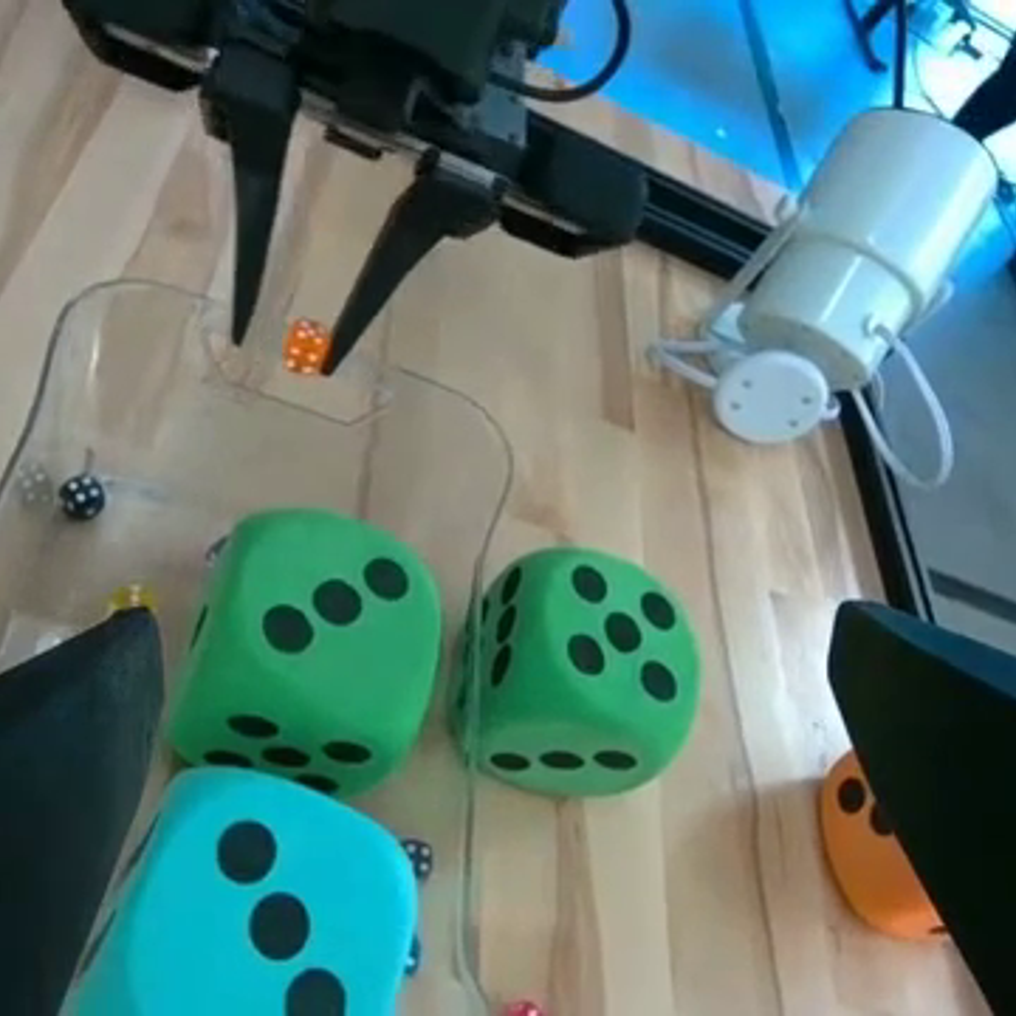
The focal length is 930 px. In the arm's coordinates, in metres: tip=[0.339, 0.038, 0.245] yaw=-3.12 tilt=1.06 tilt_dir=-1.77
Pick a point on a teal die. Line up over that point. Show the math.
Teal die: at (261, 927)
Spot straight below the gripper: (231, 965)
Offset right in the image ≈ 0.007 m
Offset up in the image ≈ 0.010 m
Image right, in the arm's axes = (cos(yaw), sin(yaw)) = (cos(-3.12), sin(-3.12)) = (-1.000, -0.022)
Image up, in the arm's axes = (-sin(yaw), cos(yaw)) = (0.022, -1.000)
Move = offset right × image right + offset up × image up = 0.007 × (-1.000, -0.022) + 0.010 × (0.022, -1.000) = (-0.007, -0.010) m
Goal = tip + move = (0.339, 0.038) + (-0.007, -0.010) = (0.332, 0.028) m
Length of the move = √((-0.007)² + (-0.010)²) = 0.012 m
Lined up to begin with (within 0.02 m)? 0.012 < 0.02, so yes
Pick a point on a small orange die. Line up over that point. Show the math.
Small orange die: at (306, 342)
Spot straight below the gripper: (231, 965)
Offset right in the image ≈ -0.010 m (measured parallel to the ground, though from here the point appears right of the landing spot)
Offset up in the image ≈ 0.178 m
Image right, in the arm's axes = (cos(yaw), sin(yaw)) = (cos(-3.12), sin(-3.12)) = (-1.000, -0.022)
Image up, in the arm's axes = (-sin(yaw), cos(yaw)) = (0.022, -1.000)
Move = offset right × image right + offset up × image up = -0.010 × (-1.000, -0.022) + 0.178 × (0.022, -1.000) = (0.014, -0.178) m
Goal = tip + move = (0.339, 0.038) + (0.014, -0.178) = (0.353, -0.140) m
Length of the move = √(0.014² + (-0.178)²) = 0.179 m
Lined up to begin with (within 0.02 m)? 0.179 ≥ 0.02, so no
